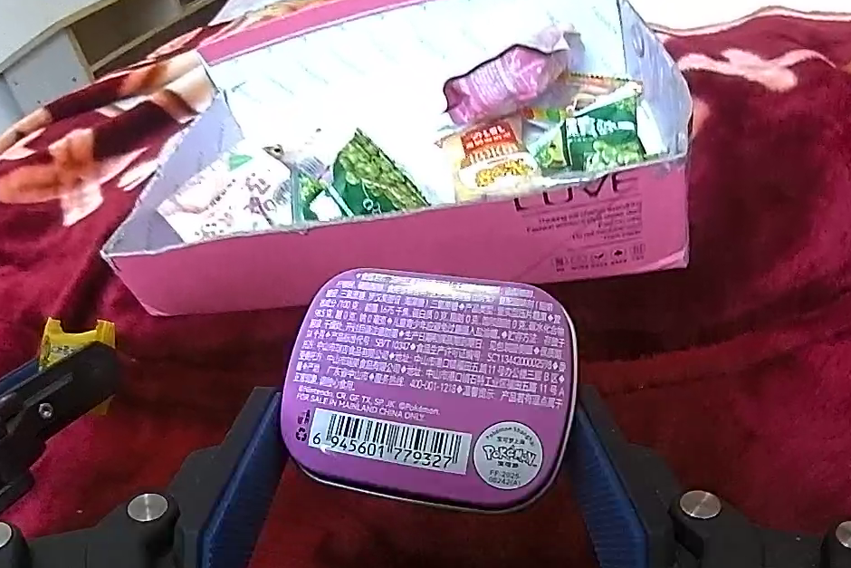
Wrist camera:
Which way, left or right, should the purple mint tin at pixel column 431, row 383 be dragged across the image to reach the yellow packet?
A. left B. right
A
Would the robot find the purple mint tin at pixel column 431, row 383 narrow enough for its fingers, which open to 2 cm?
A. Yes B. No
B
Relative to the yellow packet, is the purple mint tin at pixel column 431, row 383 farther from or closer to the camera?
A. closer B. farther
A
